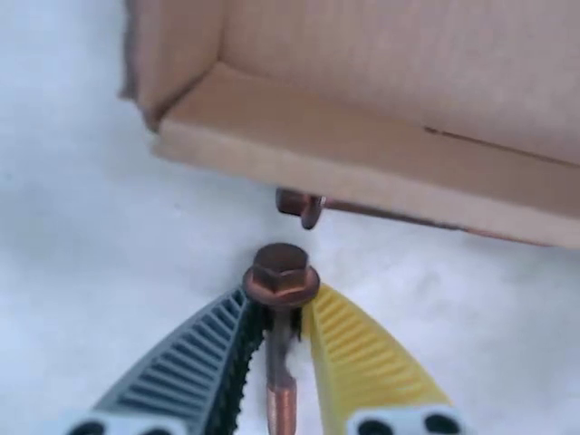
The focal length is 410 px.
depth at the spare bolt located at (304,206): 9.8 cm
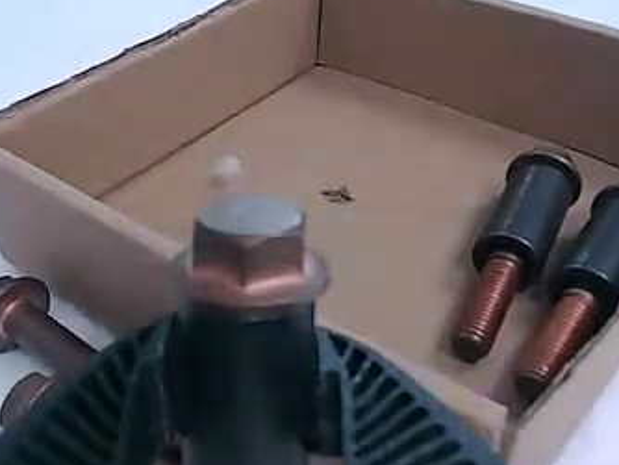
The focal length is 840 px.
depth at the cardboard box located at (545,73): 30.3 cm
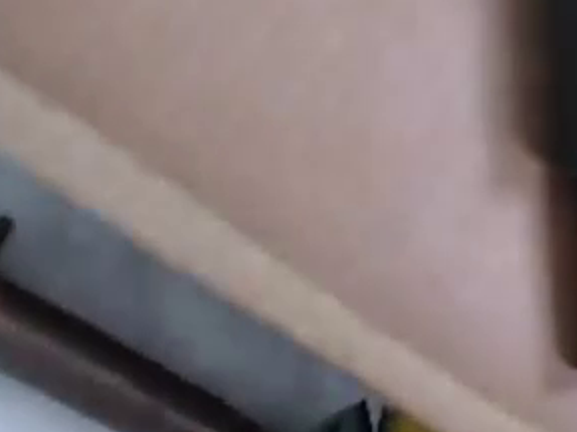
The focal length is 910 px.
depth at the bare bolt located at (23,340): 10.9 cm
